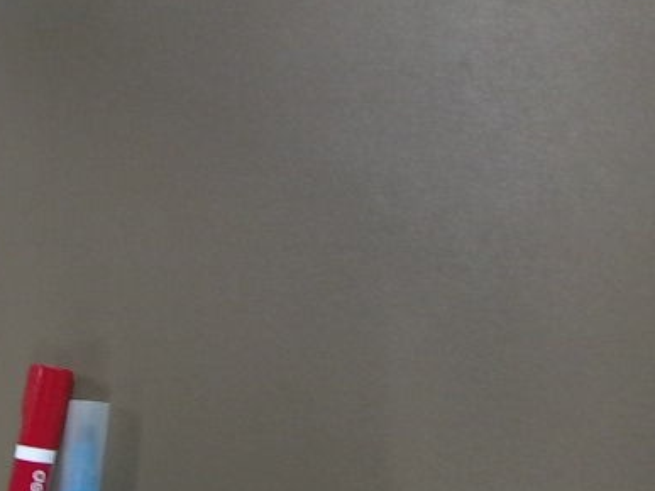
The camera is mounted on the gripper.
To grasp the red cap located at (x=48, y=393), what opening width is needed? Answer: ~16mm.
